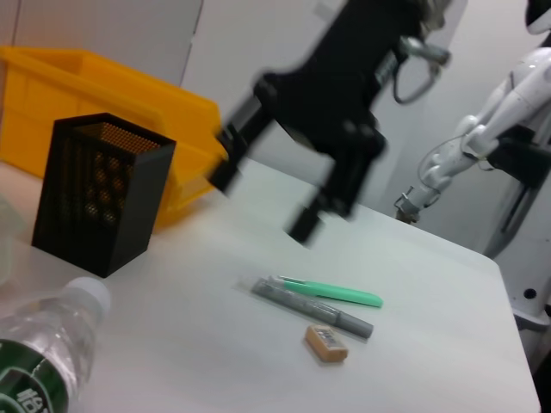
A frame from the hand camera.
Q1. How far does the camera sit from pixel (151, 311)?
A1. About 0.408 metres

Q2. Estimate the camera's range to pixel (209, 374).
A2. About 0.364 metres

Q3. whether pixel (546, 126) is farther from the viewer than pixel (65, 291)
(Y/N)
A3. Y

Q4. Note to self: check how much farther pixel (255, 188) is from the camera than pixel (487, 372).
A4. About 0.276 metres

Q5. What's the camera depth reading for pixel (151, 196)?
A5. About 0.446 metres

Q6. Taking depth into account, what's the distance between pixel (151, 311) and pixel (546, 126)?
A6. About 1.995 metres

